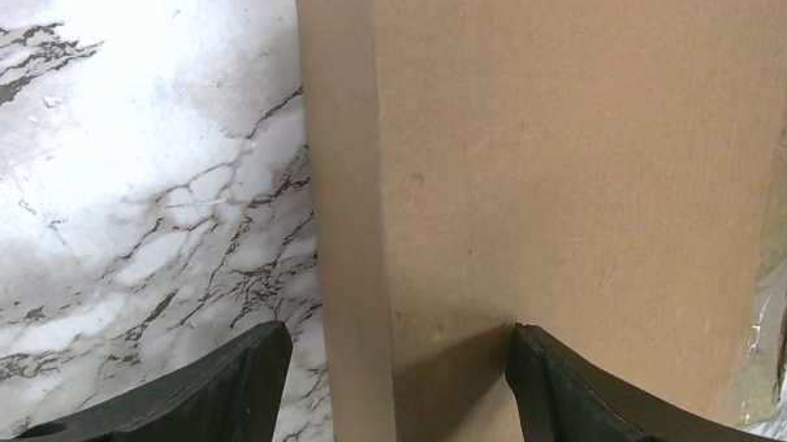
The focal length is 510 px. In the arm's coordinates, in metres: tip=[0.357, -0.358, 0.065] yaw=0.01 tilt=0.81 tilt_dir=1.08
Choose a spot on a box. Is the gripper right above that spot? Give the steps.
Box: at (562, 142)
Going straight down, the gripper lands at: (397, 336)
Error right in the image ≈ 0.042 m
Error up in the image ≈ 0.056 m
Image right, in the arm's axes = (cos(yaw), sin(yaw)) = (cos(0.01), sin(0.01)) = (1.000, 0.010)
Image up, in the arm's axes = (-sin(yaw), cos(yaw)) = (-0.010, 1.000)
Move = error right * image right + error up * image up = 0.042 * (1.000, 0.010) + 0.056 * (-0.010, 1.000) = (0.041, 0.056) m
Goal = tip + move = (0.357, -0.358) + (0.041, 0.056) = (0.398, -0.302) m
Distance to move = sqrt(0.041^2 + 0.056^2) = 0.069 m
Lined up (within 0.02 m)? 0.069 >= 0.02, so no
